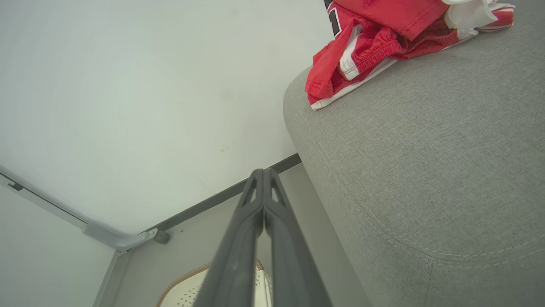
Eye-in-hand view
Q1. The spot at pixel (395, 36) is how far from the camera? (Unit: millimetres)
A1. The depth is 277 millimetres.

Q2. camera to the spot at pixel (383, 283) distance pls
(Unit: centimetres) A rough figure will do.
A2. I'd say 22 centimetres.

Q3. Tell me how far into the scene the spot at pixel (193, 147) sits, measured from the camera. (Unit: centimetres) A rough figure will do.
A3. It's about 70 centimetres away.

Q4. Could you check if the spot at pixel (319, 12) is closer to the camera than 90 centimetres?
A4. Yes.

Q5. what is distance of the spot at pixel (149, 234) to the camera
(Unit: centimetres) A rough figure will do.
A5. Roughly 85 centimetres.

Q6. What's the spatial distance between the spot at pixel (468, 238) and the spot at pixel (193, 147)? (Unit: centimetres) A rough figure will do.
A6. Close to 69 centimetres.

